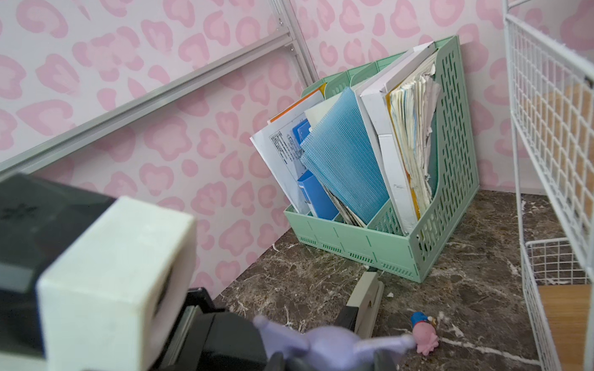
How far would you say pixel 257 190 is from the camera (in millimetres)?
749

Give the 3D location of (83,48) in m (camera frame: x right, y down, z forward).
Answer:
(-0.365, -0.218, 0.552)

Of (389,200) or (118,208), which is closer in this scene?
(118,208)

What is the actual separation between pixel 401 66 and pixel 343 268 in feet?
1.119

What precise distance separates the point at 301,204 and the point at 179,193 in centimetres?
27.0

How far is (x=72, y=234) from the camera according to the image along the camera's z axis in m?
0.066

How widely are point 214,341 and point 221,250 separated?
1.980 ft

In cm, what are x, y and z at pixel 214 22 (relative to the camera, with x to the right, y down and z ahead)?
(-17.2, -32.6, 66.2)

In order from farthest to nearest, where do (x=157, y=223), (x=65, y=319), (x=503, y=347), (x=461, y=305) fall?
(x=461, y=305)
(x=503, y=347)
(x=157, y=223)
(x=65, y=319)

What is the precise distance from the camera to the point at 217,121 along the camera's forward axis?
0.683 m

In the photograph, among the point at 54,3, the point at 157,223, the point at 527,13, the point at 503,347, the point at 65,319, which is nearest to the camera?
the point at 65,319

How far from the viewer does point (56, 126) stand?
1.764ft

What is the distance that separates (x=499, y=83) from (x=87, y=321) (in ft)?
1.922

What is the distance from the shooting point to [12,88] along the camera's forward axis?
0.510 meters

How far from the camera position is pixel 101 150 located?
57.4 cm

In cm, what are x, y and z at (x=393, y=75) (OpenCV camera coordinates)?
(13.8, -14.2, 39.3)

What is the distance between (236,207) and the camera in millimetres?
721

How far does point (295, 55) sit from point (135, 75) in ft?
1.193

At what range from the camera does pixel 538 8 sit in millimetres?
379

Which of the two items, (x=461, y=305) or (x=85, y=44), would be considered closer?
(x=461, y=305)

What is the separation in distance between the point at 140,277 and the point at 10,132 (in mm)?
613

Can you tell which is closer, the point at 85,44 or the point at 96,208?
the point at 96,208

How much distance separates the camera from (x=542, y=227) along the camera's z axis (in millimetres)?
399
